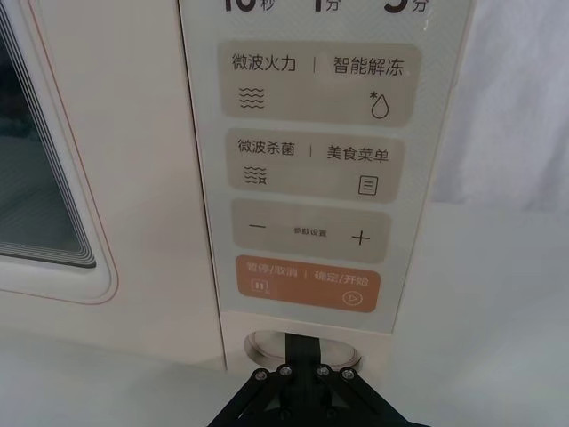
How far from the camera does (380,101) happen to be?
101 millimetres

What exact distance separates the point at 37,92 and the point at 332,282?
13.1 centimetres

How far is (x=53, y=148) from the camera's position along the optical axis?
139mm

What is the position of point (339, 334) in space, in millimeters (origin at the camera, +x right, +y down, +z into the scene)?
(25, 53, 156)

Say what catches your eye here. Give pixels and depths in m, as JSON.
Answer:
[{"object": "orange key", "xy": [307, 283], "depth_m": 0.143}, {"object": "button", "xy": [265, 343], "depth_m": 0.171}, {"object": "control panel", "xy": [307, 170], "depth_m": 0.117}]

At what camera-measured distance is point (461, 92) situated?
1.253 feet

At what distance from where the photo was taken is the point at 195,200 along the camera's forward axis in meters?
0.133

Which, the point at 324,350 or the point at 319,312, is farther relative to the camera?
the point at 324,350

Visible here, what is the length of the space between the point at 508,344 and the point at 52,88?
0.279 meters

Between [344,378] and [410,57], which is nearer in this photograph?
[410,57]

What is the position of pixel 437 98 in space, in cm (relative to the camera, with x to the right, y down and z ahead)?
(4.3, -3.3, 9.8)

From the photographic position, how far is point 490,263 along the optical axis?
0.291 metres

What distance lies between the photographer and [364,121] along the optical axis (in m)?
0.105

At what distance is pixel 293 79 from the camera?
0.102 m

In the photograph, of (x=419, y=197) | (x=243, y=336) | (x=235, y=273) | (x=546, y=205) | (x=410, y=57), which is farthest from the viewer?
(x=546, y=205)

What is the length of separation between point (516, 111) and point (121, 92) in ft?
1.362

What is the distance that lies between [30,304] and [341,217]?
0.183 m

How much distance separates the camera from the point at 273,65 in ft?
0.333
